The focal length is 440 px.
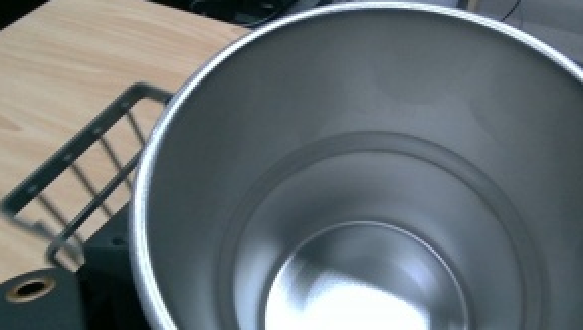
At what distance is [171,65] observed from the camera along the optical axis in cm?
41.7

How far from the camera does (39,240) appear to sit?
1.009 ft

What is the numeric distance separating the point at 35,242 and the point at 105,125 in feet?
0.421

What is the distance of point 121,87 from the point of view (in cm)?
40.2

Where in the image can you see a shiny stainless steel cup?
(403, 208)

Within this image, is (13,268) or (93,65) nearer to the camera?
(13,268)

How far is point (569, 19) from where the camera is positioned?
1.533 meters

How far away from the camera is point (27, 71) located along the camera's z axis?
42.4 cm

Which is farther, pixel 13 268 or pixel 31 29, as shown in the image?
pixel 31 29

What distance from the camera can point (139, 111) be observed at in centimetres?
38.7

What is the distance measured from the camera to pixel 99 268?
2.85 inches

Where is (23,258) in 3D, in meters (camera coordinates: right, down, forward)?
(-0.170, 0.060, 0.300)

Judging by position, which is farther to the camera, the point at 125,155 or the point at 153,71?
the point at 153,71

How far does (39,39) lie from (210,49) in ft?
0.563

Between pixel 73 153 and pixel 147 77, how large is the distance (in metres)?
0.205

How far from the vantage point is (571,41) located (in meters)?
1.448

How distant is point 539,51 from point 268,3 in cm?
158.7

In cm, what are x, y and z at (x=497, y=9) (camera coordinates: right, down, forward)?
(79.1, -60.0, 158.6)
